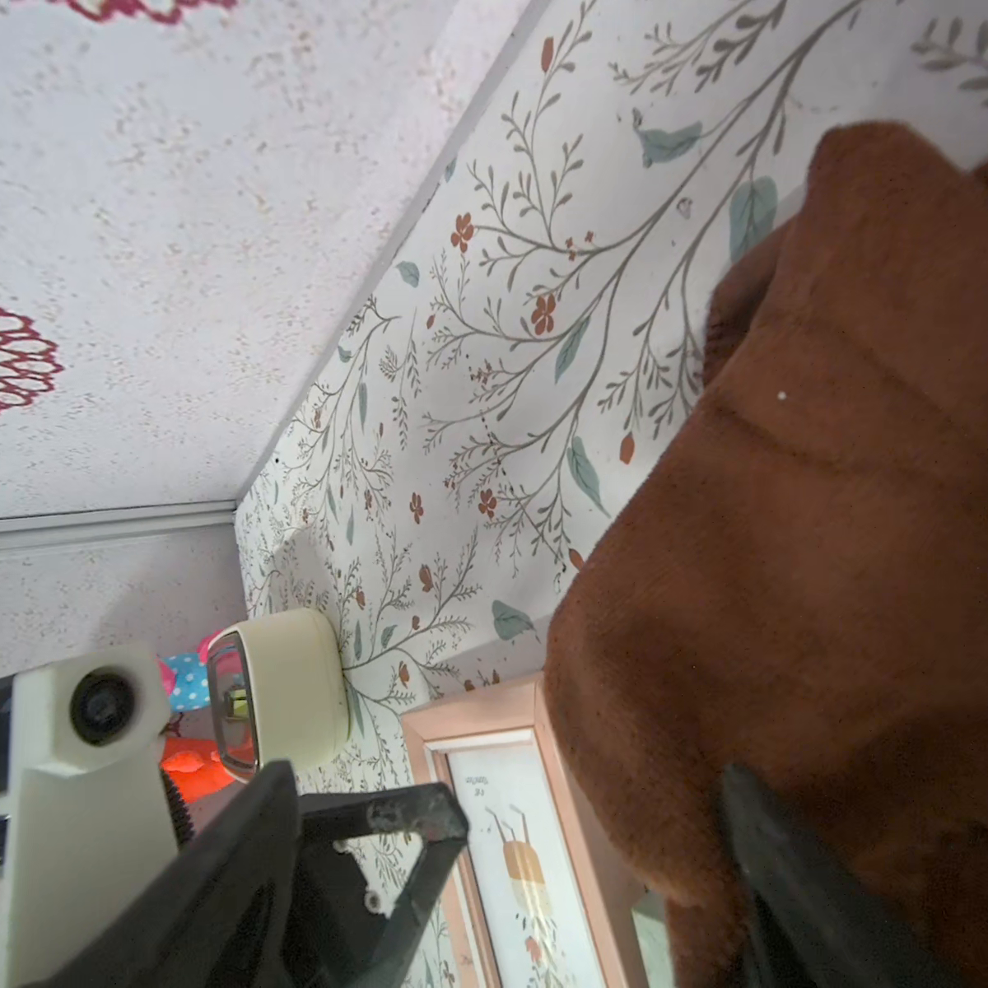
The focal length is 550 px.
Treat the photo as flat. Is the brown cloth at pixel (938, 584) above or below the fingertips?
The brown cloth at pixel (938, 584) appears above the fingertips in the photo.

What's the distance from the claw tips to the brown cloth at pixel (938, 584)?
The fingertips are 3.4in from the brown cloth at pixel (938, 584).

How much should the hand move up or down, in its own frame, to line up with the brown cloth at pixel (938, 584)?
The TCP, moving up or down in the tool frame to center on the brown cloth at pixel (938, 584), needs to go 1.0in up.

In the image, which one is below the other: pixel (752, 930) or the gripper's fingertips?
Pixel (752, 930) appears below the gripper's fingertips in the image.

